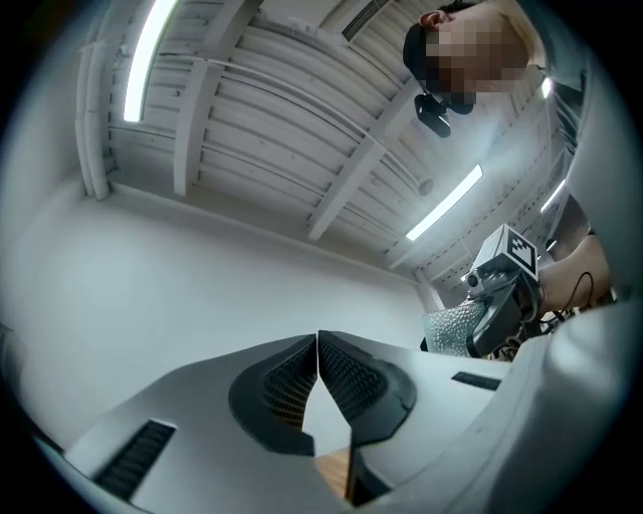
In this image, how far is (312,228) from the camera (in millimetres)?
1829

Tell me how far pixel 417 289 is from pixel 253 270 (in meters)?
3.41

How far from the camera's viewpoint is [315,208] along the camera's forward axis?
193.2 centimetres

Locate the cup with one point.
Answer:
(454, 327)

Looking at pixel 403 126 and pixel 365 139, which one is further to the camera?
pixel 365 139

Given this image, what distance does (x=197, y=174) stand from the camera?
1368 mm

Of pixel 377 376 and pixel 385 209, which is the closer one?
pixel 377 376

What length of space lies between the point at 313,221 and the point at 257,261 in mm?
844

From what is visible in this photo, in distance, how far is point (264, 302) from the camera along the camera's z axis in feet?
4.17

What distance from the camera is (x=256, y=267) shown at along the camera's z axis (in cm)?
143.9

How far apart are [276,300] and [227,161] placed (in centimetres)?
157.7

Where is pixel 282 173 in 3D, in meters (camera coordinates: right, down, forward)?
(-0.421, -0.889, 1.554)

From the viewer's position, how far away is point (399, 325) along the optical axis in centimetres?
200.7

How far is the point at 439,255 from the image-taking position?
3101 millimetres

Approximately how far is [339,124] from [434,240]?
9.169 ft

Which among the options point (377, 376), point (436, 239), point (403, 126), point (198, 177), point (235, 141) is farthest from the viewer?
point (436, 239)

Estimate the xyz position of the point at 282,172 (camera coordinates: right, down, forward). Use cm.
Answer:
(-42.0, -89.7, 154.6)

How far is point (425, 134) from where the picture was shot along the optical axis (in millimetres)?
1252
